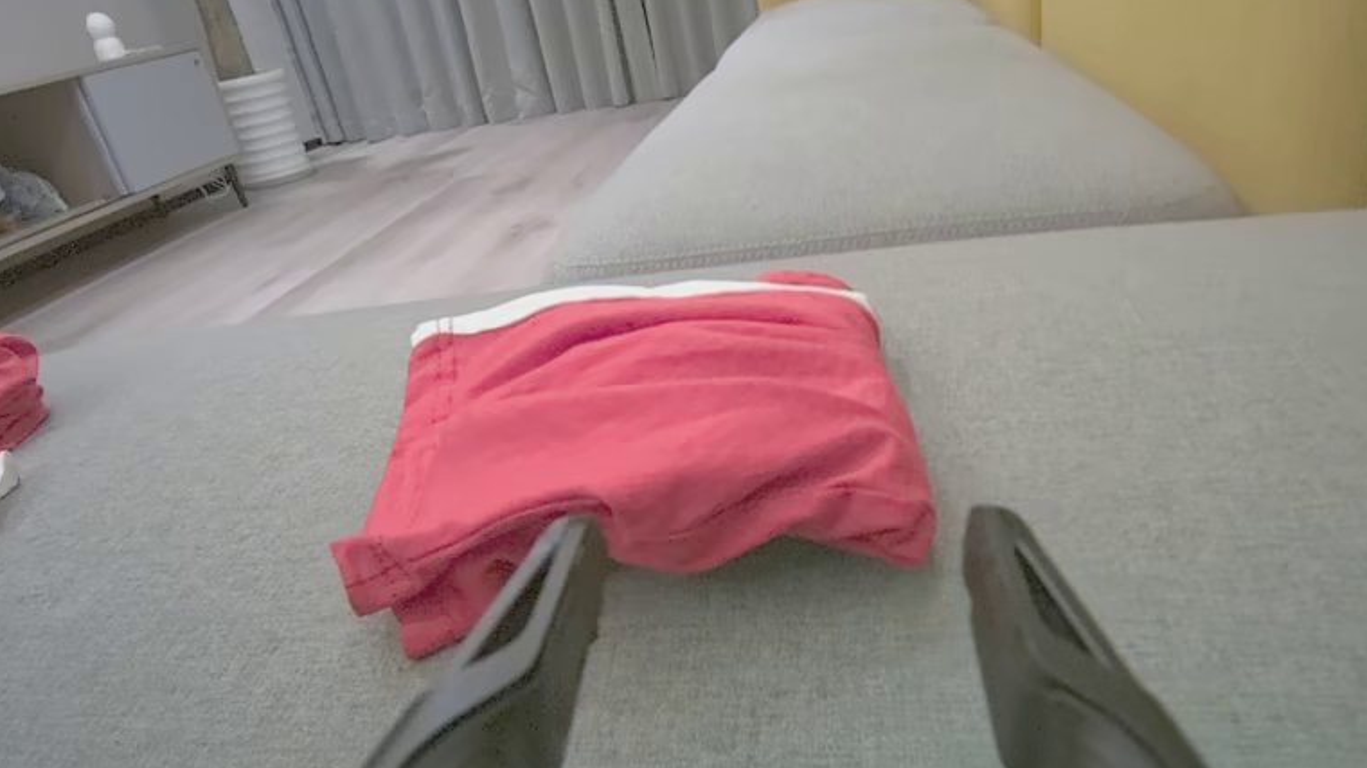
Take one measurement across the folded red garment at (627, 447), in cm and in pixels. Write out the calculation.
Physical size: about 16.0 cm
Endpoints: (375, 495), (900, 396)
Size in pixels = sqrt((900 - 375)^2 + (495 - 396)^2) = 534 px
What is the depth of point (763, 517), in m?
0.222
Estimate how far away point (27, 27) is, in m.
2.523
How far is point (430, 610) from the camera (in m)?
0.239
